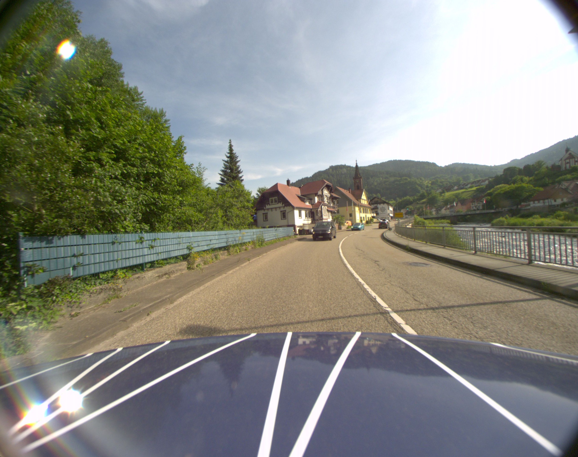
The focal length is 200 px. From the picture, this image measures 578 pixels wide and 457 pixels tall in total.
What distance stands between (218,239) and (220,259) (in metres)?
1.04

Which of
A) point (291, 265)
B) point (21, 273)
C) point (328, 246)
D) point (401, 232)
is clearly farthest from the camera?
point (401, 232)

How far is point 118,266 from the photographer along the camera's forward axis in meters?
4.71

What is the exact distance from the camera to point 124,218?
4.41m

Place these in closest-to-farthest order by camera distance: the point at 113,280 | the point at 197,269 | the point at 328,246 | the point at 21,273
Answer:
1. the point at 21,273
2. the point at 113,280
3. the point at 197,269
4. the point at 328,246

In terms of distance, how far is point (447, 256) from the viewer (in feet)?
31.1

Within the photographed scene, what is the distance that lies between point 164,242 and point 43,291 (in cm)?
296

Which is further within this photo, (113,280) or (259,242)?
(259,242)

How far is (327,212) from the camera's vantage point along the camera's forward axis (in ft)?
137

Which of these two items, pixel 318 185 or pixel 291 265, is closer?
pixel 291 265

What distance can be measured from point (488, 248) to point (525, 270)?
6.49 feet

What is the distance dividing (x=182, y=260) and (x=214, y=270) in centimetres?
115

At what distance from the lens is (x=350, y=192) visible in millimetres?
77804

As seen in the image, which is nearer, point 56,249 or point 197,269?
point 56,249

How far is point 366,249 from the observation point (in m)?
13.8

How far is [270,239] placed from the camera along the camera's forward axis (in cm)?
1755

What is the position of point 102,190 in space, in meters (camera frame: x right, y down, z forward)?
(-4.01, -0.87, 4.33)

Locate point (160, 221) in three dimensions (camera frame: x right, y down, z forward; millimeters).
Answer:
(-5423, -369, 8505)

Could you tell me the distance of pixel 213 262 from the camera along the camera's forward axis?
28.8ft

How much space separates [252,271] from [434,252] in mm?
9446

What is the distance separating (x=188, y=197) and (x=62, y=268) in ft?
16.1

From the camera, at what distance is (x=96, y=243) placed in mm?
4245

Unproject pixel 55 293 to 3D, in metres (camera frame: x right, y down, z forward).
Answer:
(-3.93, 1.06, 3.40)
